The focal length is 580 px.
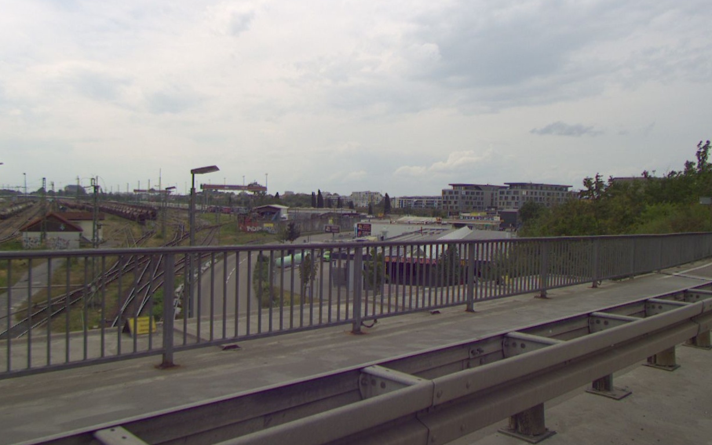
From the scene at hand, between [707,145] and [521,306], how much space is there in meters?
65.1

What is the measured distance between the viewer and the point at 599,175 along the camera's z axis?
6260 centimetres

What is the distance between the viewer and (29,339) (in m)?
37.4

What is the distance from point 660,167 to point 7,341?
7555 centimetres

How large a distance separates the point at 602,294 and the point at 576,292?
0.40 metres

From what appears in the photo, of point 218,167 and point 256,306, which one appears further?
point 256,306

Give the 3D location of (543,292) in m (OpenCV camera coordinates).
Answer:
(3.23, 1.16, 10.26)

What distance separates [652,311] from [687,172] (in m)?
67.2

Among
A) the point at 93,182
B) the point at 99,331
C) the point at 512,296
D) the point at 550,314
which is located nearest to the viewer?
the point at 550,314

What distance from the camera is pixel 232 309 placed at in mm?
50022

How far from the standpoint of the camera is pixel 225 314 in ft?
156

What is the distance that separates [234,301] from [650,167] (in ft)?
182

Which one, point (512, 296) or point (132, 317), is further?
point (132, 317)

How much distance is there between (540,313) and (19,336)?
40093 millimetres

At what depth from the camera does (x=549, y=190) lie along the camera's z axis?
2865 centimetres

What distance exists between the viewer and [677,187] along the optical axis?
212 ft

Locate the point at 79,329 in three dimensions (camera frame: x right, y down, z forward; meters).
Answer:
(-19.82, 7.43, 39.83)

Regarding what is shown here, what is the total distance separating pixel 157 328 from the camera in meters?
42.0

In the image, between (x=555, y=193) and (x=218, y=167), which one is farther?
(x=555, y=193)

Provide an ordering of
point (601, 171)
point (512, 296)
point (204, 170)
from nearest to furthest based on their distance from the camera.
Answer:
1. point (512, 296)
2. point (204, 170)
3. point (601, 171)

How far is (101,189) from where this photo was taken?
50.6m

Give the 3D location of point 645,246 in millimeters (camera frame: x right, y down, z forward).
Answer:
(6762, 545, 14051)

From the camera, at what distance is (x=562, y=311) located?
837 centimetres
